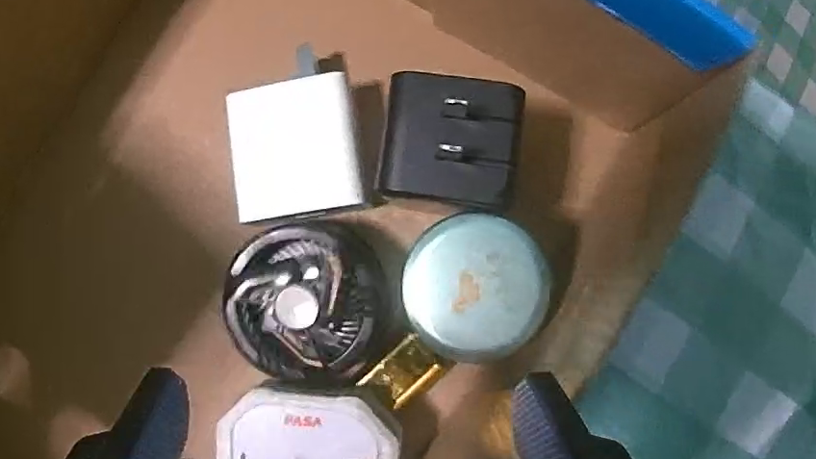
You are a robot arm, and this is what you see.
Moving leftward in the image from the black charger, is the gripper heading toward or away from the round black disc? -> toward
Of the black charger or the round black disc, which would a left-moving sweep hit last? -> the round black disc
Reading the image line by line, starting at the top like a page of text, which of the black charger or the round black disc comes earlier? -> the black charger
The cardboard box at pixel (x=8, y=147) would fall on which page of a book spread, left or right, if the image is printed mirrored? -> right
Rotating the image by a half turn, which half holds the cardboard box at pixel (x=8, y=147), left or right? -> right
